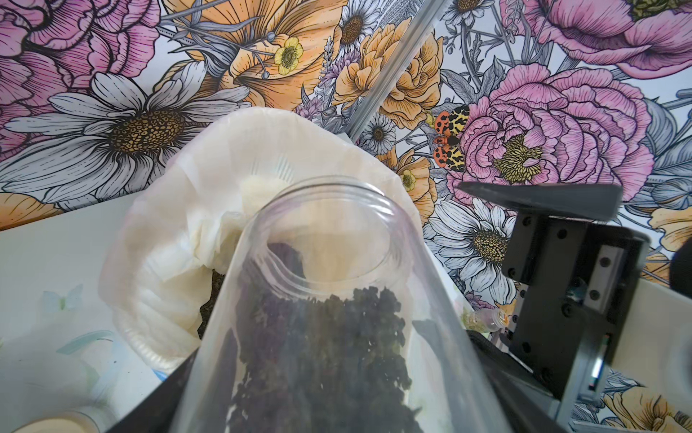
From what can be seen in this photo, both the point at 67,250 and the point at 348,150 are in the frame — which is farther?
the point at 67,250

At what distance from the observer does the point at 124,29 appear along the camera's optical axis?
0.264m

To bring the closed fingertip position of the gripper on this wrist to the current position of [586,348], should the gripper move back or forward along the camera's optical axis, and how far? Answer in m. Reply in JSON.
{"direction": "forward", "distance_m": 0.044}

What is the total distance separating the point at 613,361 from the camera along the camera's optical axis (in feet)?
0.451

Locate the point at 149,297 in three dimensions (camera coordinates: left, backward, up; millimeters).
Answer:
(137, -175, -59)

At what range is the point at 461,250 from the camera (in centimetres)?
72.6

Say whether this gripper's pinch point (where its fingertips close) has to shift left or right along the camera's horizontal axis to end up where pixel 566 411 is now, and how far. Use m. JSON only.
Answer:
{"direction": "right", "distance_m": 0.130}

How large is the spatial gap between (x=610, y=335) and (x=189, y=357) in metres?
0.214

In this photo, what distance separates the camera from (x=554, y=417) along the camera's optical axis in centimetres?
13.9

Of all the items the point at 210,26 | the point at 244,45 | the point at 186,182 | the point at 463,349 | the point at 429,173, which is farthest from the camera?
the point at 429,173

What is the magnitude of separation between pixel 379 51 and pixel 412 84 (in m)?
0.128

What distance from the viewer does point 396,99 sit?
0.701 meters

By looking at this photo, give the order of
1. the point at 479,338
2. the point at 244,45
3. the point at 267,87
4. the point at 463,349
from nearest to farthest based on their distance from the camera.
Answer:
the point at 463,349, the point at 479,338, the point at 244,45, the point at 267,87

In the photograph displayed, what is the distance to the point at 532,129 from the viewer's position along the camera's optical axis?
0.518 metres

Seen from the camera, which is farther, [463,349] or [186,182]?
[186,182]

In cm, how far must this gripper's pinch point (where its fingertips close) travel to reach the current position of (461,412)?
4.8

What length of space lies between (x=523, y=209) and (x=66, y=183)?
0.572 metres

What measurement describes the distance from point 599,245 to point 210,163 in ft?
0.977

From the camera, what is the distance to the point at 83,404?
30.5 cm

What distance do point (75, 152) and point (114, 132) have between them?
0.052m

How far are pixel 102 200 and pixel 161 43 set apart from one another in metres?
0.294

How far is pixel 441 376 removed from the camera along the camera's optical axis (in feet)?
0.207

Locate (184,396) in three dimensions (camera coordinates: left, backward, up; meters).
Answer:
(0.043, -0.067, -0.048)

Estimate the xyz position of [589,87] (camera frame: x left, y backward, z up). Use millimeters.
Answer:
(-459, -442, 208)

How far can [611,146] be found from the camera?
44.9cm

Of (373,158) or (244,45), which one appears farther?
(244,45)

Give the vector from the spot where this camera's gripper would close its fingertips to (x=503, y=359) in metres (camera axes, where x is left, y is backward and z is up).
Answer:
(-0.108, -0.063, -0.041)
